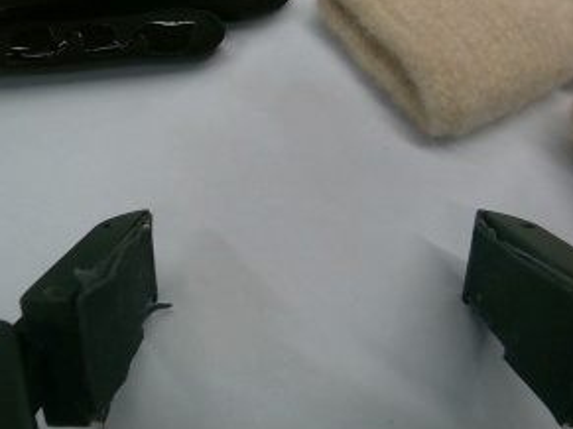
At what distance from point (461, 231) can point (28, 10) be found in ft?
0.487

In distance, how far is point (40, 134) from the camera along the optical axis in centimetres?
12.9

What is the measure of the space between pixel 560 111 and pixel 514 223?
0.248 feet

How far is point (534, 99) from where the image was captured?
13.1 centimetres

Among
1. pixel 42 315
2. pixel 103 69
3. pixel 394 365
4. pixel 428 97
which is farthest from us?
pixel 103 69

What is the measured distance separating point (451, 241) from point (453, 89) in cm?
4.2

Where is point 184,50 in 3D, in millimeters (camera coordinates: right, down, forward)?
(-33, -54, 138)

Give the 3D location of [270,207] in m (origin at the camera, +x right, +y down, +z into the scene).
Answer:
(-0.004, -0.002, 0.118)

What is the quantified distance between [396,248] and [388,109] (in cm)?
4.8

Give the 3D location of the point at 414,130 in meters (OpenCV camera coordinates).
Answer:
(0.039, -0.026, 0.132)

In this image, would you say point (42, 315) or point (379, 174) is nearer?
point (42, 315)

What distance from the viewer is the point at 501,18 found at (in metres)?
0.126

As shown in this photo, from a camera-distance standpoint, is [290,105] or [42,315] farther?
[290,105]

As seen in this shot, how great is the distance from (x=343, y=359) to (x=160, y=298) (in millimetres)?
47

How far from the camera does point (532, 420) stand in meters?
0.096

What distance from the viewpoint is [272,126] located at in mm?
131

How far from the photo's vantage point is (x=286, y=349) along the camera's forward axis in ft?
0.331

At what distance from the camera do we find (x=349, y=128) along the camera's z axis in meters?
0.132

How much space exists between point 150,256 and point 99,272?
0.020 meters

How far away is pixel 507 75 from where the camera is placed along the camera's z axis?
0.399 ft

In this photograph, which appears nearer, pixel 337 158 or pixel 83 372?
pixel 83 372

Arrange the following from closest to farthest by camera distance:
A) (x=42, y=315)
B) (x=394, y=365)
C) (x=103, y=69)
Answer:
(x=42, y=315)
(x=394, y=365)
(x=103, y=69)

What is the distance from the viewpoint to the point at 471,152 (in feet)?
0.423
